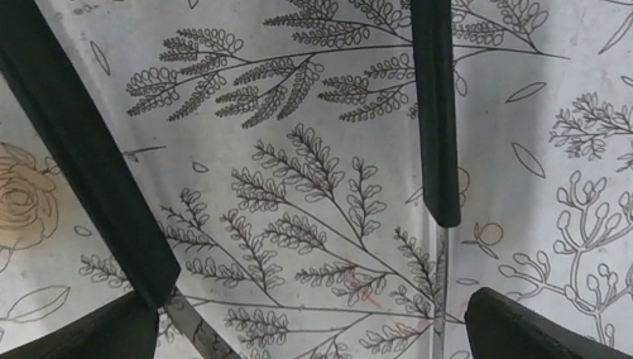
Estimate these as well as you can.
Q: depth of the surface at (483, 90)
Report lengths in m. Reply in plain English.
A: Somewhere near 0.146 m.
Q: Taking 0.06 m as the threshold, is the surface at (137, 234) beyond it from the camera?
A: yes
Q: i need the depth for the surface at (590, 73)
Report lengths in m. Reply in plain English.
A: I'd estimate 0.146 m.
